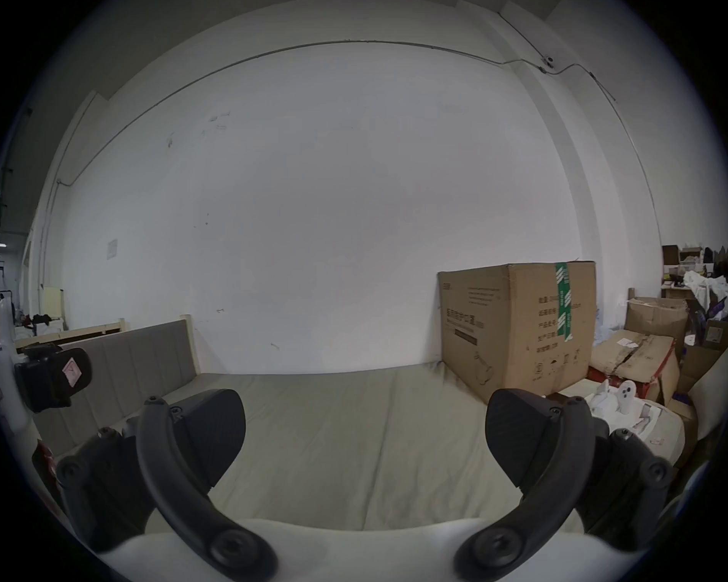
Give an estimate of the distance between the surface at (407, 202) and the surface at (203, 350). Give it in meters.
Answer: 1.514 meters
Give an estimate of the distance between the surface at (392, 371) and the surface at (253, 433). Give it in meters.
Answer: 0.719 meters
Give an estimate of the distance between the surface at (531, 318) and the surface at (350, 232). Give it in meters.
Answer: 0.914 meters
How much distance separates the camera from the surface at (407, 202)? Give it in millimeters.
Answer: 1121 millimeters
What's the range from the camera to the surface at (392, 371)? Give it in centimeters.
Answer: 106.2 centimeters
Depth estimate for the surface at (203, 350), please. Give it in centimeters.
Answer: 109.3 centimeters
